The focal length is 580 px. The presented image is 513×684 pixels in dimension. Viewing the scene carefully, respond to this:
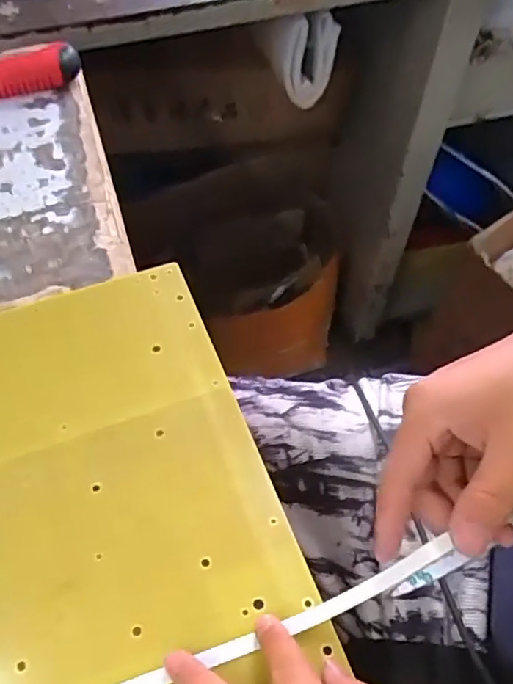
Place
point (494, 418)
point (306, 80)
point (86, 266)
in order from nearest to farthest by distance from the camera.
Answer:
1. point (494, 418)
2. point (86, 266)
3. point (306, 80)

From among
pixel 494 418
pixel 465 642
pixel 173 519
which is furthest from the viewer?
pixel 465 642

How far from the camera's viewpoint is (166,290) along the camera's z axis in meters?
0.40

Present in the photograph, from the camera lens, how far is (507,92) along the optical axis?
0.83 m

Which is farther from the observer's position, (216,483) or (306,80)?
(306,80)

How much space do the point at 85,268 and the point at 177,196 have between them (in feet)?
2.12

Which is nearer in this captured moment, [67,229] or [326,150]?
[67,229]

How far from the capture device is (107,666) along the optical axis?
0.873ft

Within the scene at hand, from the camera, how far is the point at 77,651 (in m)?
0.27

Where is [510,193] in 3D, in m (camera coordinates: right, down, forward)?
(0.394, -0.224, 0.960)

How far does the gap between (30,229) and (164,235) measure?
0.66 metres

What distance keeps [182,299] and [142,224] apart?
68.7 cm

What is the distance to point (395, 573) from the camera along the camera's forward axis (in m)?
0.27

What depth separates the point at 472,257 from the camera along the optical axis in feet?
3.64

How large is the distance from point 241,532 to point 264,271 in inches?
36.11

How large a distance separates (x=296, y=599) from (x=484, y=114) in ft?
2.52

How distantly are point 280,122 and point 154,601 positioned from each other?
842mm

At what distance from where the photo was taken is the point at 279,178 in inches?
42.92

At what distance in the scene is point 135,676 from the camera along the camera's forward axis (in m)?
0.26

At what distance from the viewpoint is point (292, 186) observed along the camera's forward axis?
1.11 meters

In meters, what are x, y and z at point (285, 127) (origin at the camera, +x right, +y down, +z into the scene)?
(0.045, -0.333, 0.988)

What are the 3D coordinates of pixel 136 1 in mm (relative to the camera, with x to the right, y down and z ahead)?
(-113, -315, 600)

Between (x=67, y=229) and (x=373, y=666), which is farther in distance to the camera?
(x=67, y=229)
